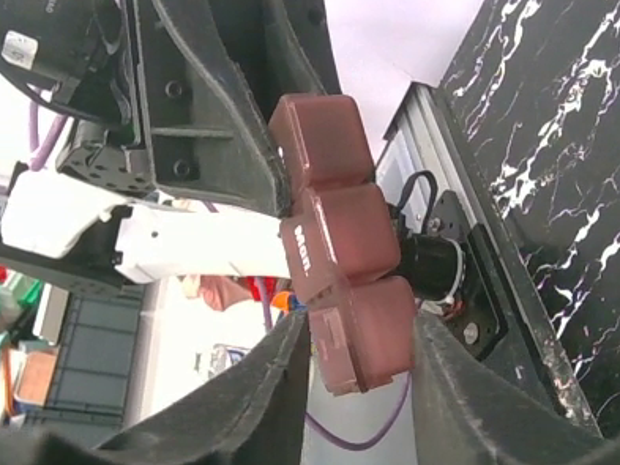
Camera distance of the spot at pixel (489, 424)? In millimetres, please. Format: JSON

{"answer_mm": 77}

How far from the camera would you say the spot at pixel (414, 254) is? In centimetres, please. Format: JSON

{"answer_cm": 56.5}

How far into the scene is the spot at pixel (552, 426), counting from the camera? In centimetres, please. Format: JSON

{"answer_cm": 7.6}

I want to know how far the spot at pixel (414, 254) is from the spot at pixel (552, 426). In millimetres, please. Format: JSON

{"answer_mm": 493}

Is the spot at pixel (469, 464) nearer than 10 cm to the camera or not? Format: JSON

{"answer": true}

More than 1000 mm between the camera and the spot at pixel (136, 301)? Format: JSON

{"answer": true}

